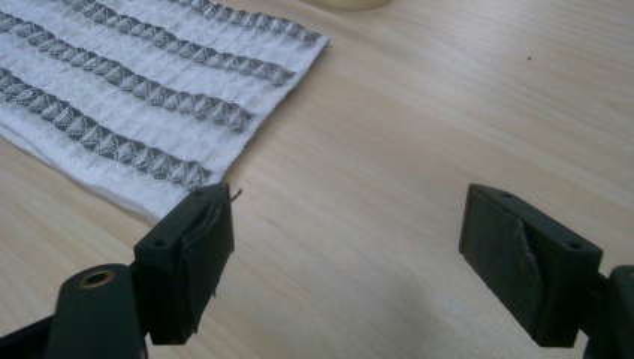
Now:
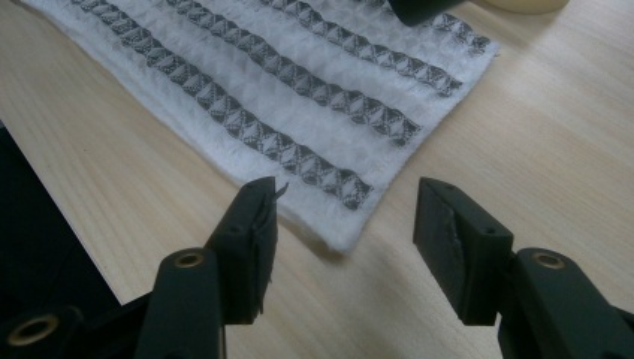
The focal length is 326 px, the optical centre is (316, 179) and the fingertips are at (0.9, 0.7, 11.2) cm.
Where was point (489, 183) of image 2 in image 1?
[324, 152]
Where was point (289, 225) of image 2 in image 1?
[138, 215]
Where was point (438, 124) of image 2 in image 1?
[274, 110]
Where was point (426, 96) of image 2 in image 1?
[263, 88]
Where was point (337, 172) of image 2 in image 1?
[185, 165]
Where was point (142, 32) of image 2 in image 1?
[3, 72]
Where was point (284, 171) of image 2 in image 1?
[138, 172]
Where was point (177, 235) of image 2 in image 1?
[43, 251]
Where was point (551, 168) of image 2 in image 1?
[380, 132]
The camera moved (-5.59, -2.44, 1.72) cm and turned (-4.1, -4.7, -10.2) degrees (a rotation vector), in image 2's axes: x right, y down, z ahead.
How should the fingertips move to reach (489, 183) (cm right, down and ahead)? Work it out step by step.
Match in image 1: (324, 152)
Lens distortion: small
Without the rotation = (324, 152) rotated by (4.1, 4.7, 10.2) degrees = (358, 132)
Shift in x = 358 - 489 = -131 px
Pixels from centre = 358 - 316 = 42 px
Depth = (focal length × move right - pixels from centre × move ahead) / shift = (326 × (-5.59) - 42 × 1.72) / (-131) = (-1822.34 - 72.24) / (-131) = -1894.58 / (-131) = 14.5 cm
Right of the camera = (x - centre x) × depth / focal length = (489 - 316) × 14.5 / 326 = 7.7 cm
Down from the camera = (y - centre y) × depth / focal length = (183 - 179) × 14.5 / 326 = 0.2 cm
From the fingertips = (right, down, depth) - fingertips = (7.7, 0.2, 14.5) - (0.9, 0.7, 11.2) = (6.8, -0.5, 3.3) cm
Between the fingers? no
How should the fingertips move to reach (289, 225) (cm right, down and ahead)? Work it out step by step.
Match in image 1: (138, 215)
Lens distortion: small
Without the rotation = (138, 215) rotated by (4.1, 4.7, 10.2) degrees = (170, 162)
Shift in x = 170 - 289 = -119 px
Pixels from centre = 170 - 316 = -146 px
Depth = (focal length × move right - pixels from centre × move ahead) / shift = (326 × (-5.59) - (-146) × 1.72) / (-119) = (-1822.34 - (-251.12)) / (-119) = -1571.22 / (-119) = 13.2 cm
Right of the camera = (x - centre x) × depth / focal length = (289 - 316) × 13.2 / 326 = -1.1 cm
Down from the camera = (y - centre y) × depth / focal length = (225 - 179) × 13.2 / 326 = 1.9 cm
From the fingertips = (right, down, depth) - fingertips = (-1.1, 1.9, 13.2) - (0.9, 0.7, 11.2) = (-2.0, 1.2, 2.0) cm
Between the fingers? no
